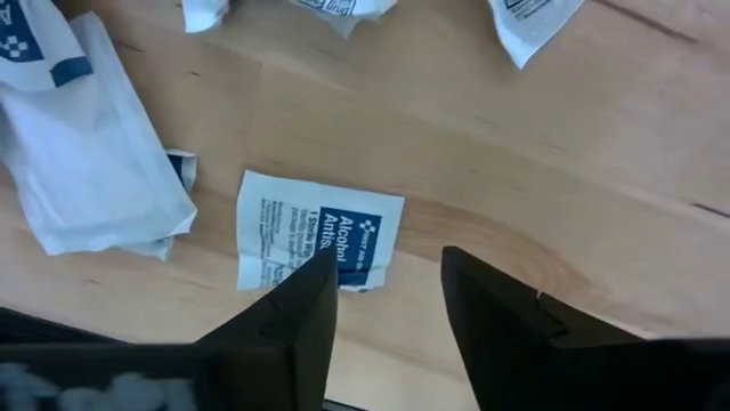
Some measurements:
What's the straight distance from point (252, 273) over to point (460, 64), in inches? approx. 4 inches
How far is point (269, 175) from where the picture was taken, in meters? approx. 0.11 meters
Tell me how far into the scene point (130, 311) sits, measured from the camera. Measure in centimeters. approx. 15 centimeters
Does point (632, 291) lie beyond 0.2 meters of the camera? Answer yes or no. no
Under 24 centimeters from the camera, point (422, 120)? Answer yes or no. yes
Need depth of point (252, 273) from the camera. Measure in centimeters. approx. 13 centimeters
